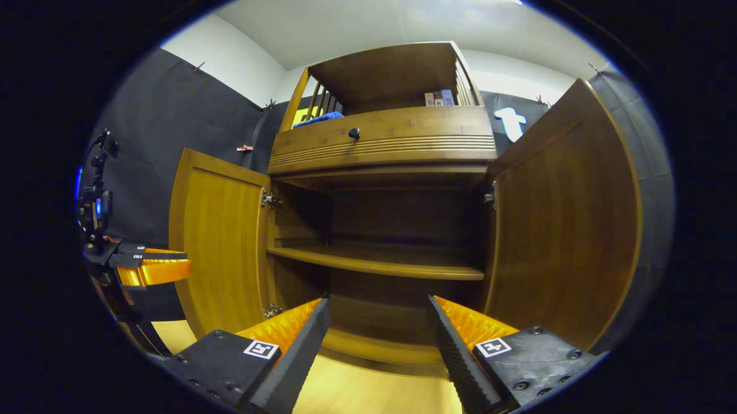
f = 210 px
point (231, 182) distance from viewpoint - 40.6 cm
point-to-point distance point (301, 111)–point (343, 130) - 79.9 cm
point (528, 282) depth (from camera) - 16.8 cm
